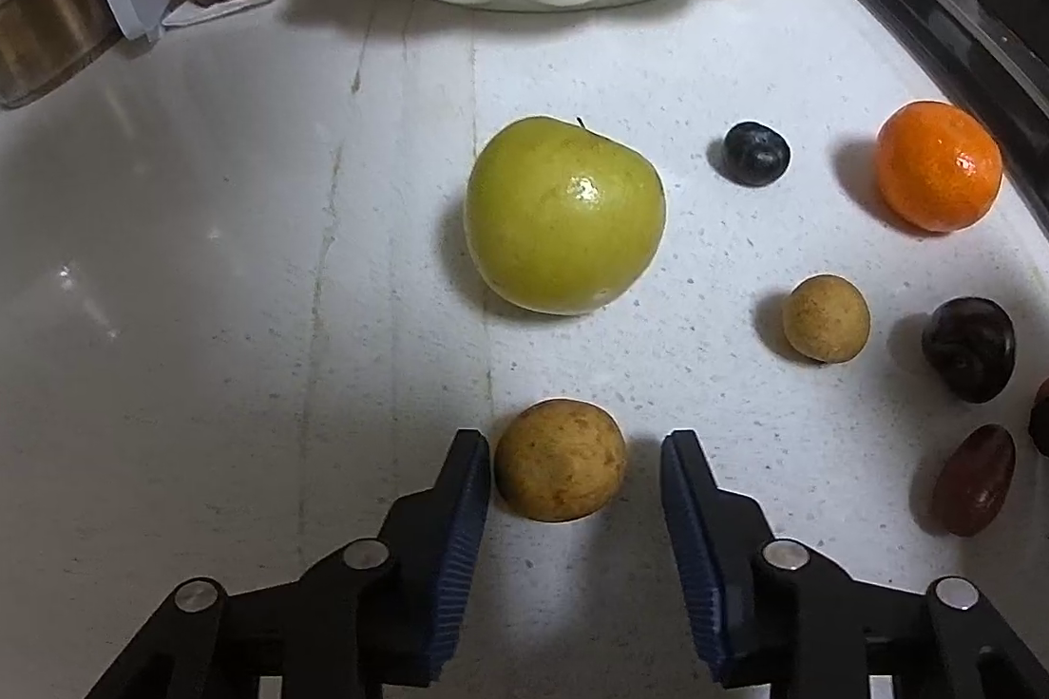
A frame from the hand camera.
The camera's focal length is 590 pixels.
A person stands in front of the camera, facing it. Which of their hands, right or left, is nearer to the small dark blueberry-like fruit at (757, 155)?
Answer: left
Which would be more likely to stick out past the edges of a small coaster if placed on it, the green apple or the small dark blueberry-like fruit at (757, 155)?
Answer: the green apple
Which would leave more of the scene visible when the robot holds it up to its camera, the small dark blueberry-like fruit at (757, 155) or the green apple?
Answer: the small dark blueberry-like fruit
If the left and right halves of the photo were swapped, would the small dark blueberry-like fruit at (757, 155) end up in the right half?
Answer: no
